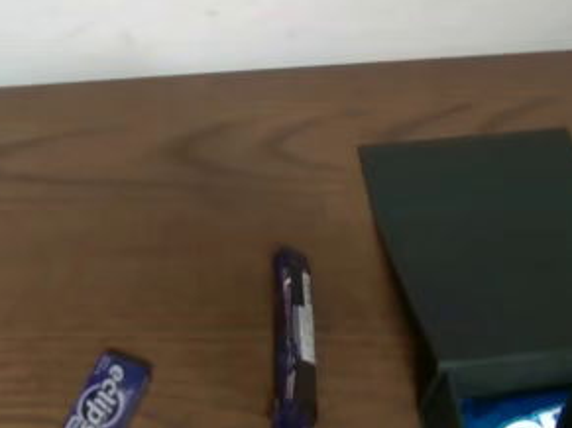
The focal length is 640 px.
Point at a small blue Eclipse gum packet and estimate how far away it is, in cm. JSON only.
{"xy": [114, 391], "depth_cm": 44.3}
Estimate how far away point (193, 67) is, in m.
0.68
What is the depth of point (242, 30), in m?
0.65
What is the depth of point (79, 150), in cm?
60.1
